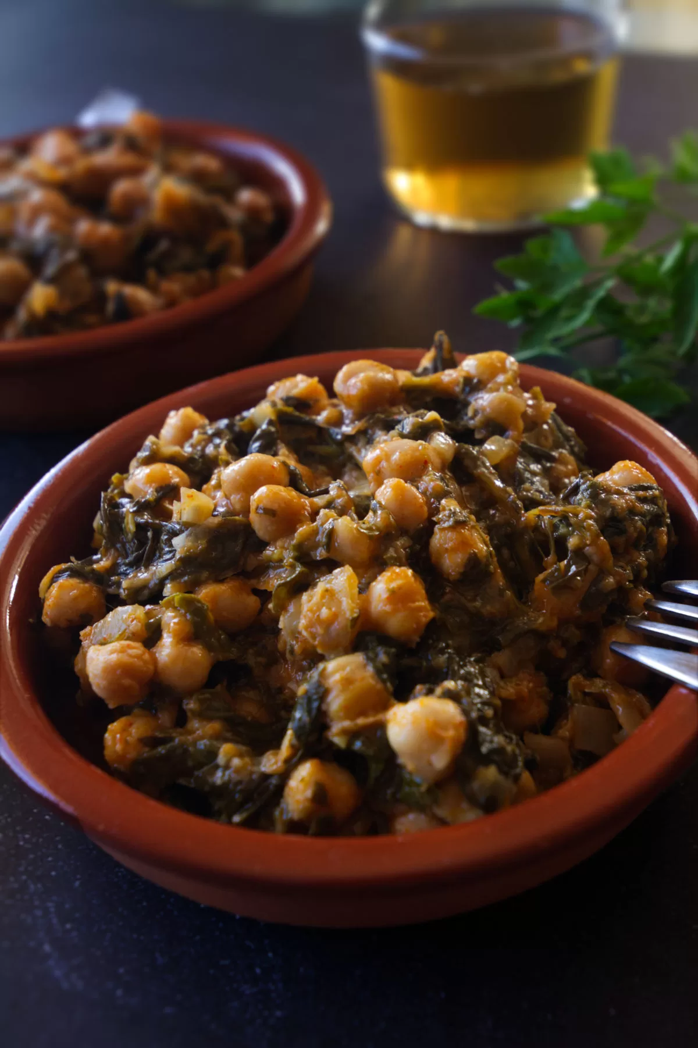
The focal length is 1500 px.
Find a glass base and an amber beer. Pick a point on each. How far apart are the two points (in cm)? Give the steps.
Glass base: at (487, 194), depth ≈ 47.6 cm
Amber beer: at (492, 112), depth ≈ 45.2 cm
Difference across the image ≈ 1.9 cm
Depth difference = 47.6 - 45.2 = 2.4 cm
Distance = √(difference across the image² + depth difference²) = √(1.9² + 2.4²) = 3.1 cm
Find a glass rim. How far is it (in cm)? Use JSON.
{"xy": [417, 53], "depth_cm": 45.4}
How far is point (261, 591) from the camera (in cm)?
31.6
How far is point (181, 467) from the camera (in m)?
0.339
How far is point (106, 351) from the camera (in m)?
0.389
